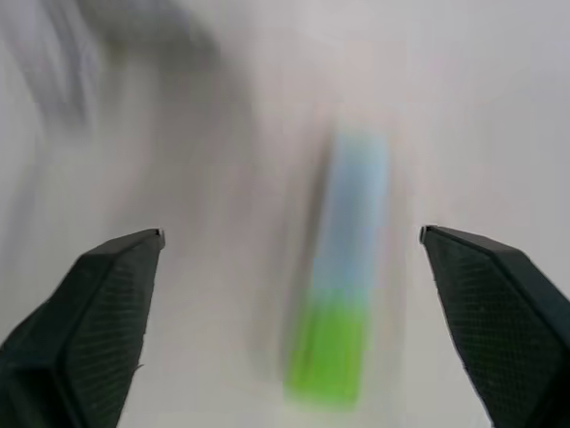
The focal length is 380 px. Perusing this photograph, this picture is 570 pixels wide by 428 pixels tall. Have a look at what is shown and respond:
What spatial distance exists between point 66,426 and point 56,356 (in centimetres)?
1.3

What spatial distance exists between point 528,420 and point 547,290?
0.88 inches

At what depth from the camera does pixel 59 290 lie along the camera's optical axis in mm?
64

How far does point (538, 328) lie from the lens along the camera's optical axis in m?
0.061

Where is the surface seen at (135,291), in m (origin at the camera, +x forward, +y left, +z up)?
(0.082, 0.033, -0.017)

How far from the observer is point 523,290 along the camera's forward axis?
66 millimetres

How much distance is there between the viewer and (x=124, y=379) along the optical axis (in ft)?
0.245

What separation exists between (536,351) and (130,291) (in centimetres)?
7.5

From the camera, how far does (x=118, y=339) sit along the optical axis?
2.84 inches

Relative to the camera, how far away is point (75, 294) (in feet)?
0.209

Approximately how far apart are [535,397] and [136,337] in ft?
0.247

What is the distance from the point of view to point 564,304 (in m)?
0.063

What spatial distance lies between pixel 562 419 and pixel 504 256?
0.027m

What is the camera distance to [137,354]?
8.2cm

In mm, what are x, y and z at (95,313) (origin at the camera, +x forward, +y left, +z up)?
(64, 32, -17)

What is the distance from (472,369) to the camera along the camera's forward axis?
0.079 metres

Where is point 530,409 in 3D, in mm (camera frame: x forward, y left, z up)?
(64, -41, -33)
